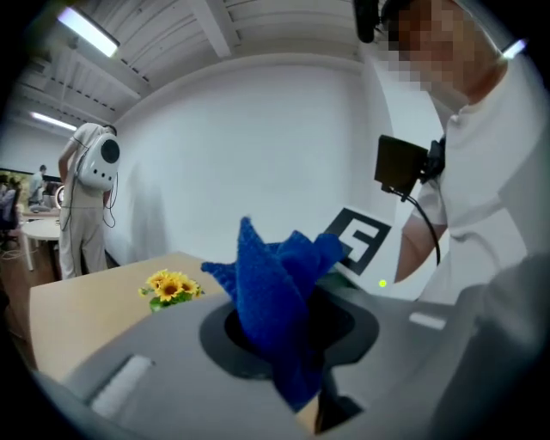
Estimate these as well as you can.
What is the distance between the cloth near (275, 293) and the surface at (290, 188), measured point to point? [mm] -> They're about 714 mm apart.
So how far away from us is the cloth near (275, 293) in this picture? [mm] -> It's 62 mm away.
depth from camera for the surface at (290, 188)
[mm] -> Depth: 740 mm.
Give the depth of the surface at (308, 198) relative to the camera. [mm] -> Estimated at 727 mm.
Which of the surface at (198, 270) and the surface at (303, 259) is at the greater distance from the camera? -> the surface at (198, 270)
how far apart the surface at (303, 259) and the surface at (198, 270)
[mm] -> About 855 mm apart.
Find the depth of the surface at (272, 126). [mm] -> Around 739 mm.
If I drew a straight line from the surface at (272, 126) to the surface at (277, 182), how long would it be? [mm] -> I'd say 384 mm.
